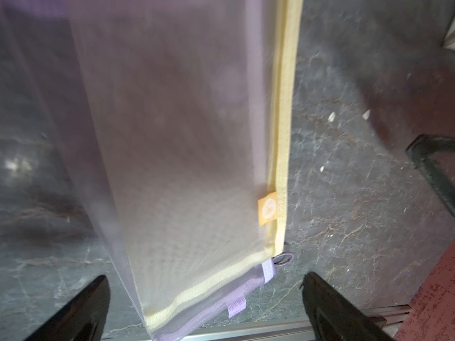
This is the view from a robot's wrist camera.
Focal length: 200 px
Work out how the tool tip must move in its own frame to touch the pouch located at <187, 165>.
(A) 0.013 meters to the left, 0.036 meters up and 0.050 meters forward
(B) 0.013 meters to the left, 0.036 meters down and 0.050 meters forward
(A)
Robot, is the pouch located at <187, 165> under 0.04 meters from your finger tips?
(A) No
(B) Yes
(A)
